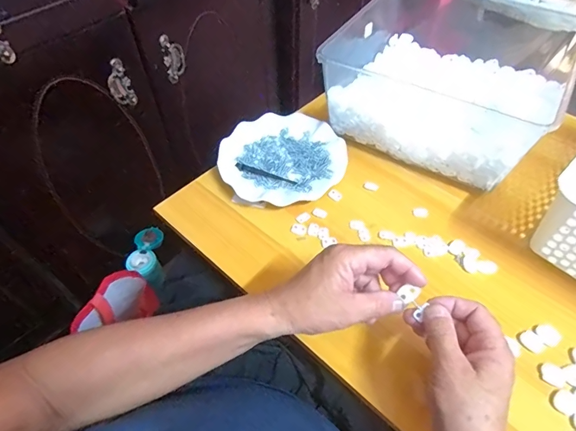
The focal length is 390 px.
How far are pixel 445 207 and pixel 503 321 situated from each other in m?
0.17

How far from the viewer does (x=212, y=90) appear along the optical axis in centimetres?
84.1

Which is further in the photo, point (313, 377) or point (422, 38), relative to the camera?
point (422, 38)

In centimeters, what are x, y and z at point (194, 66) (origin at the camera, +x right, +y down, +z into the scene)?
(-18.7, -29.9, 78.8)

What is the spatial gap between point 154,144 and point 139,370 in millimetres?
549

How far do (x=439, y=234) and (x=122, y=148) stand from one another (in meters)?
0.58

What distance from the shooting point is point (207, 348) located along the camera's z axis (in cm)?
35.3

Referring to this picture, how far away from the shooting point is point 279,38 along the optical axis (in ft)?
2.88

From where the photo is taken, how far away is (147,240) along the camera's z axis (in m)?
0.86

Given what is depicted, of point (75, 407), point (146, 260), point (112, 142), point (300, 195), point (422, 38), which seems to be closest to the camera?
point (75, 407)

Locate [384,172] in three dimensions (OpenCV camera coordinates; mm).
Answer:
(140, -62, 570)

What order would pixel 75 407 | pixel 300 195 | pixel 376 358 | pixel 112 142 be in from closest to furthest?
1. pixel 75 407
2. pixel 376 358
3. pixel 300 195
4. pixel 112 142

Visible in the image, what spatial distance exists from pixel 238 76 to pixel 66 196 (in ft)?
1.40

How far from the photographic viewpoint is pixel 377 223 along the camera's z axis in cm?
52.5

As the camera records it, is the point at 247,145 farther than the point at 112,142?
No

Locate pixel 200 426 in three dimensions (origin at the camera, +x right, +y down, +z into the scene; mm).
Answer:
(-70, 170, 316)

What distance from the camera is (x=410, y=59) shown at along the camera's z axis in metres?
0.70

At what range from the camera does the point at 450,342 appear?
1.080 ft

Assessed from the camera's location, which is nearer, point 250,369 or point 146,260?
point 250,369

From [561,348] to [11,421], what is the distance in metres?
0.50

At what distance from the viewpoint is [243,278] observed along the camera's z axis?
473 millimetres

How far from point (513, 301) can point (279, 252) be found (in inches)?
10.91

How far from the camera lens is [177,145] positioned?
0.84 metres
